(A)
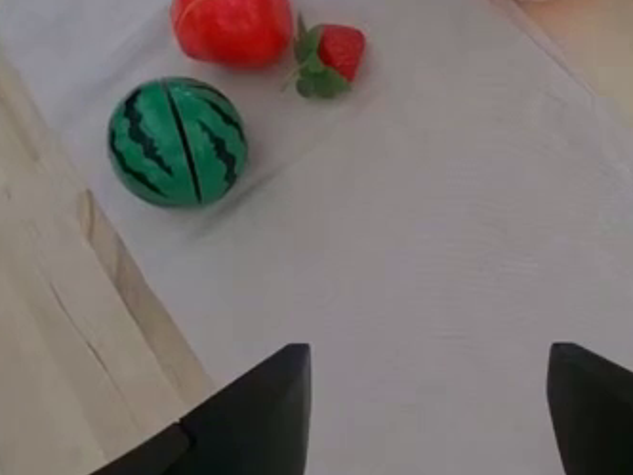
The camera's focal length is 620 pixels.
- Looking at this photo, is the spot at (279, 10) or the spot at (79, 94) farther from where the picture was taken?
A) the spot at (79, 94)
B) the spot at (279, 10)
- A
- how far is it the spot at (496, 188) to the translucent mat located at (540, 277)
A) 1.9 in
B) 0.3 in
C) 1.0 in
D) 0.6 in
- A
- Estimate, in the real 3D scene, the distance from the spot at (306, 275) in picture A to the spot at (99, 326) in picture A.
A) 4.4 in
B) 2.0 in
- A
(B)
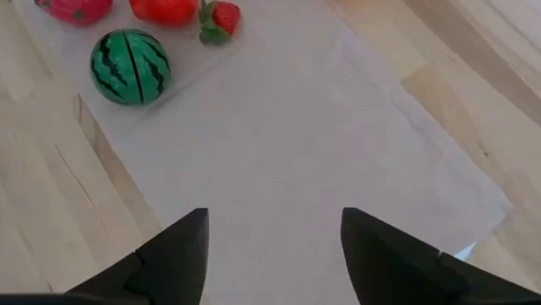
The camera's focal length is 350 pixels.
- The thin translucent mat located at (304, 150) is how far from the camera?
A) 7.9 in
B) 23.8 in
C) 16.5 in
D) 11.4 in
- D
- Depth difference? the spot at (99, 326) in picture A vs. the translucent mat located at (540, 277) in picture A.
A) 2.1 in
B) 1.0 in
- A
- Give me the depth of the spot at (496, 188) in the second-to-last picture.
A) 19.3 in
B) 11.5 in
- B
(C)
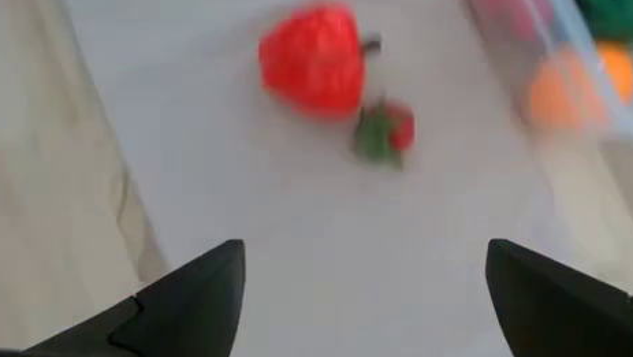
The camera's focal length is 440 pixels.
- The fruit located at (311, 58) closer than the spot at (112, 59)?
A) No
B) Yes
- B
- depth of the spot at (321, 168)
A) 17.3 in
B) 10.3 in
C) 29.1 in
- B
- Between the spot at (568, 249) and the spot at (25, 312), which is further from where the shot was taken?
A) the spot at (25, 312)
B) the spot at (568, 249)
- B
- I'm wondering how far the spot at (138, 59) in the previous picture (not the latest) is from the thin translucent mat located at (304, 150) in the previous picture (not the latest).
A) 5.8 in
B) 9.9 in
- A
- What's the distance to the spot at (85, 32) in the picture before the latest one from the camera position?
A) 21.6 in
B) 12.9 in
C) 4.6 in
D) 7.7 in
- B
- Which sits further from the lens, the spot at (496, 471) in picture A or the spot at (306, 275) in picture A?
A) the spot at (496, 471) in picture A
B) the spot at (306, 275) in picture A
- B
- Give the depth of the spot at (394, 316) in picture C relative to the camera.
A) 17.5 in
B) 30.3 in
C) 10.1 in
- C
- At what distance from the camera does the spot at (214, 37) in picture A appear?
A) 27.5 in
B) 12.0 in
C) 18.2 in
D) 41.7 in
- B
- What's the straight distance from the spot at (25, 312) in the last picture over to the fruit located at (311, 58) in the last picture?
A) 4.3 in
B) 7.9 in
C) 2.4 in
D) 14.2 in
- B
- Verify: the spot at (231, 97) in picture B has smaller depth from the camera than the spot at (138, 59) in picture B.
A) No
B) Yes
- A
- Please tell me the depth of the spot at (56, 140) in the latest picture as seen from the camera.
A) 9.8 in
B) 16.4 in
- A
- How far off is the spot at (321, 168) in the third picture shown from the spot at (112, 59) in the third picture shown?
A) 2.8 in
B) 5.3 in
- B
